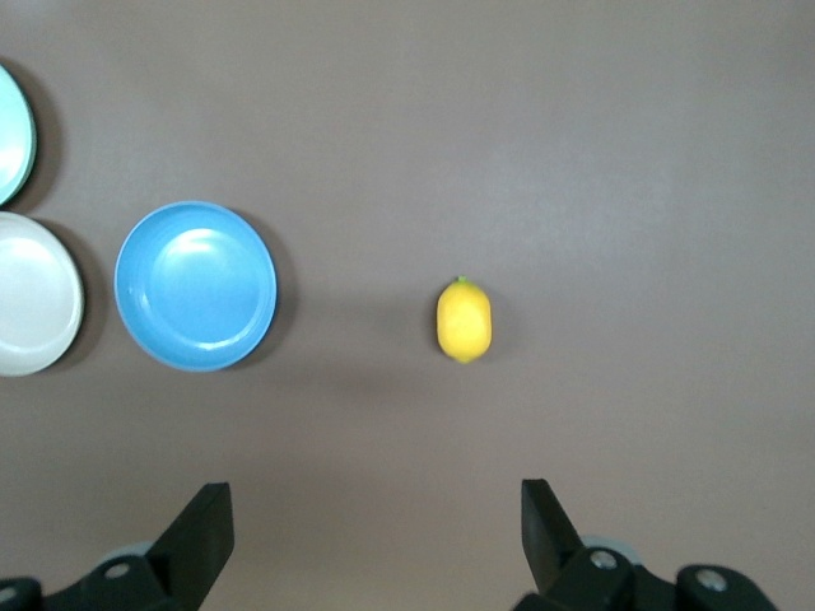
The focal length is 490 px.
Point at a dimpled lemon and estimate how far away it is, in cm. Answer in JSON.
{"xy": [462, 311], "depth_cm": 50.5}
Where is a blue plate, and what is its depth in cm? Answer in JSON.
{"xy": [196, 280], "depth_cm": 58.6}
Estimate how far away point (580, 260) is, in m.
0.548
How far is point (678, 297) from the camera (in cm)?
54.2
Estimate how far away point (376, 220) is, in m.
0.567
